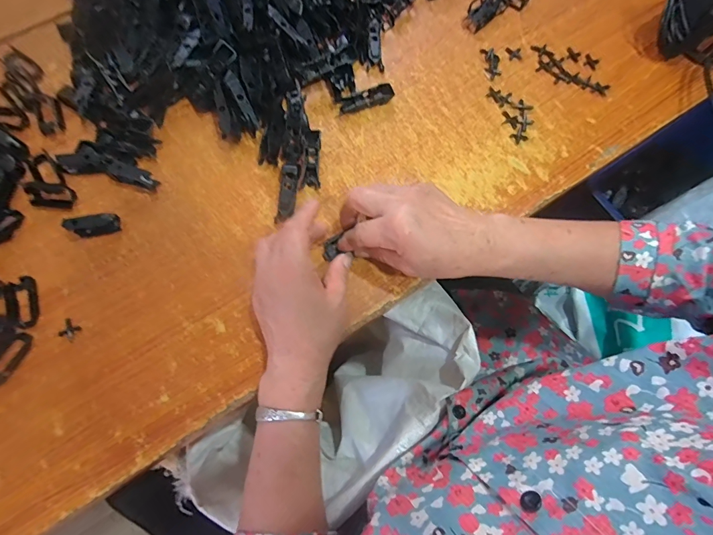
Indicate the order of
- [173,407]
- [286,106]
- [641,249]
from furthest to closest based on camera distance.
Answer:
[286,106] > [173,407] > [641,249]

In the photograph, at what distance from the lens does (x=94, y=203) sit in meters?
0.400

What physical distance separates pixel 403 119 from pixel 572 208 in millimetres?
458

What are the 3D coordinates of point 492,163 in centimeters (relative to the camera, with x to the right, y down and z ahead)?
(15.0, -11.4, 42.1)

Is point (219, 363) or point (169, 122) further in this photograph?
point (169, 122)

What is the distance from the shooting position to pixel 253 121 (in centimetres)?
40.9

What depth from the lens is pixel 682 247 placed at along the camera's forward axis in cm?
30.1

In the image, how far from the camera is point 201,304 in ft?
1.223

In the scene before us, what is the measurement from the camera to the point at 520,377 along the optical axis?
0.384 meters

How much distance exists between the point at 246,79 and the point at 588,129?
383 mm

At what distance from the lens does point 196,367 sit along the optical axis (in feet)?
1.166

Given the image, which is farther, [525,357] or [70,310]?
[525,357]

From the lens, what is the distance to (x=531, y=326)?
454 mm

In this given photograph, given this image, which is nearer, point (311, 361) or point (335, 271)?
point (311, 361)

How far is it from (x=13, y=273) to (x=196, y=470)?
0.264m

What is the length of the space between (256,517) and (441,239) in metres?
0.251

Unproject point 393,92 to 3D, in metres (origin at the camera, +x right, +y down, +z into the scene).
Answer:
(0.042, -0.198, 0.434)

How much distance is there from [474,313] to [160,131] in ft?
1.377

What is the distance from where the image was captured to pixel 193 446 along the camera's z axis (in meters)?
0.402

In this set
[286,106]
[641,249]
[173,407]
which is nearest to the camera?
[641,249]

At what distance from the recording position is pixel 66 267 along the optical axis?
38.0 centimetres

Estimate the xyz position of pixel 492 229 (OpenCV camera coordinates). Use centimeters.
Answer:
(11.6, -3.2, 32.6)

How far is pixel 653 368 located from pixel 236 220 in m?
0.375
